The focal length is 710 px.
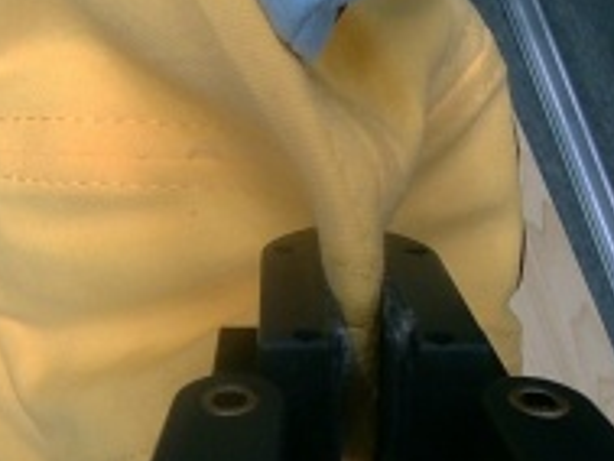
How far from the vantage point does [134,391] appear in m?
0.141

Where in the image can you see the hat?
(121,176)

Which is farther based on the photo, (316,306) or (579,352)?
(579,352)

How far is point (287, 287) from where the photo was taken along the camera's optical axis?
0.091m

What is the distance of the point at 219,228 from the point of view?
0.129 meters

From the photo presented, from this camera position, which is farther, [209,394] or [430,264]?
[430,264]

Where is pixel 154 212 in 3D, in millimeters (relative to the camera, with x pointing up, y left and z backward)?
(3, 28, -128)

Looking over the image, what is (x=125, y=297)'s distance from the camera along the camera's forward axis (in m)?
0.135

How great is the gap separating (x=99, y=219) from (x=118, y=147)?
0.046 feet

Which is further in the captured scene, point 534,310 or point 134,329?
point 534,310

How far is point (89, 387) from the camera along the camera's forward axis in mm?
143

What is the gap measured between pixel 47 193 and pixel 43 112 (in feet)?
0.050

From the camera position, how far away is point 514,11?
1.381 m

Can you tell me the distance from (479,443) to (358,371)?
2.3cm

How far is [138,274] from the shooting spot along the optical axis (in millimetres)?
133

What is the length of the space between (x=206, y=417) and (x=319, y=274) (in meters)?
0.031

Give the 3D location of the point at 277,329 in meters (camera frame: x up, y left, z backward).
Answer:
(-0.011, 0.003, -0.081)

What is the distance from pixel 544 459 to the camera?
0.064 meters
